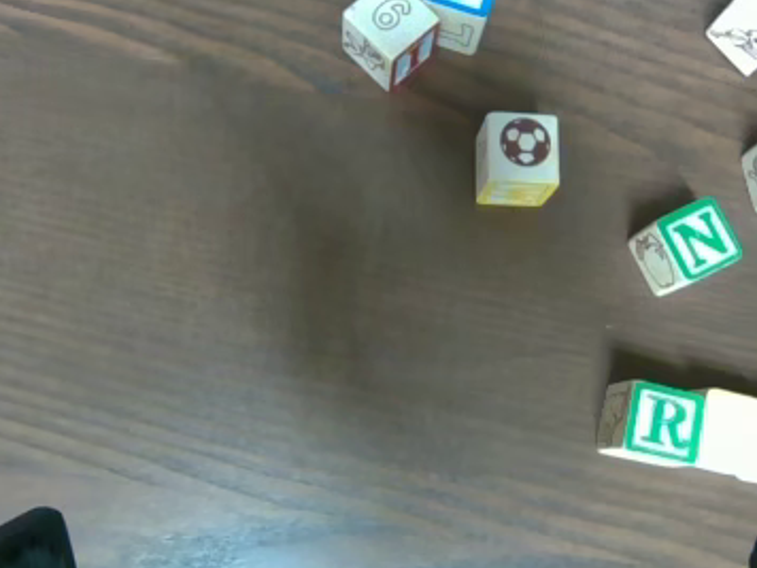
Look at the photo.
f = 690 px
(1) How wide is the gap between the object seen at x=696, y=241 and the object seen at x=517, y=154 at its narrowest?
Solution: Approx. 4.3 cm
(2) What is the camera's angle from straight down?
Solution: Approx. 13°
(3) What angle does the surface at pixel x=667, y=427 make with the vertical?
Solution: Approx. 86°
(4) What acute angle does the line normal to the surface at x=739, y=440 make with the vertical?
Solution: Approx. 2°
